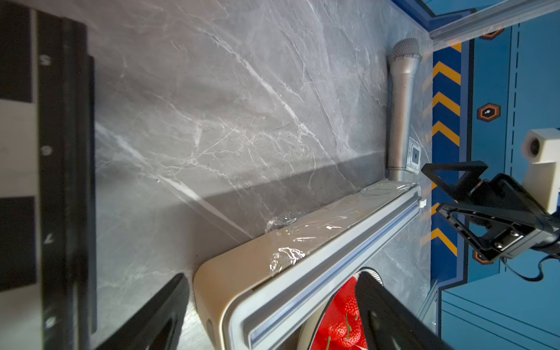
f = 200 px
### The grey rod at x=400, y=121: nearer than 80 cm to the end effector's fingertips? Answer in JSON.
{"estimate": true}

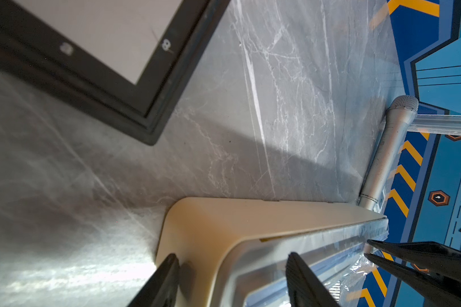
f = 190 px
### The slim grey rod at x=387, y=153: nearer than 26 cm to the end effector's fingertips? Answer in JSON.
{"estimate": false}

